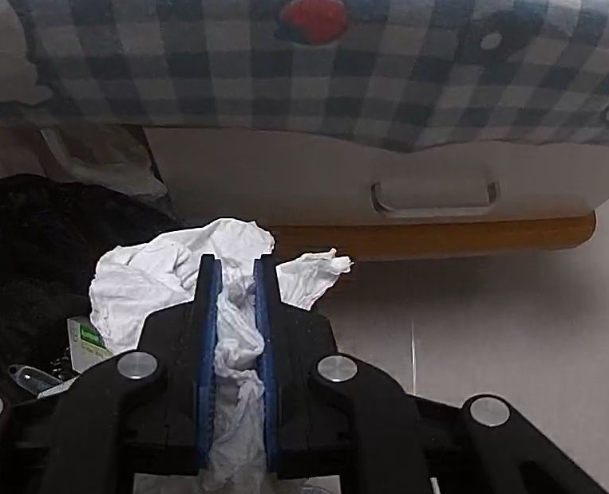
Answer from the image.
(1) which is deeper point (x=436, y=452) or the crumpled white tissue at (x=230, y=334)
Solution: I think the crumpled white tissue at (x=230, y=334).
(2) Point (x=509, y=72) is how far from the camera? Round it.
Solution: Somewhere near 17 centimetres.
(3) What's the z-distance of point (x=143, y=150) from the camera? Round it.
Solution: About 32 centimetres.
